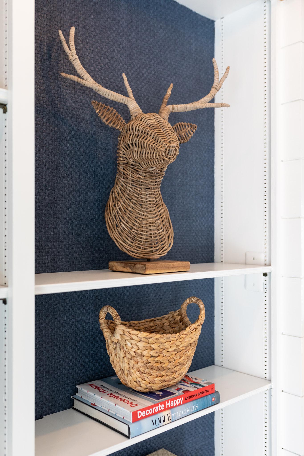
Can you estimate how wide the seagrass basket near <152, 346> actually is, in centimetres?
Probably around 25.1 centimetres.
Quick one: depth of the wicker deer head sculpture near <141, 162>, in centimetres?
It's about 168.7 centimetres away.
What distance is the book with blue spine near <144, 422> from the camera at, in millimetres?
1591 millimetres from the camera.
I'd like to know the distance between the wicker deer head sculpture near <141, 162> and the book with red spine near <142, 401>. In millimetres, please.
They're about 652 millimetres apart.
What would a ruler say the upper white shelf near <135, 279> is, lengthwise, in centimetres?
Somewhere around 61.5 centimetres.
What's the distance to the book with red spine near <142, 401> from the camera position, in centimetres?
Estimated at 163.9 centimetres.
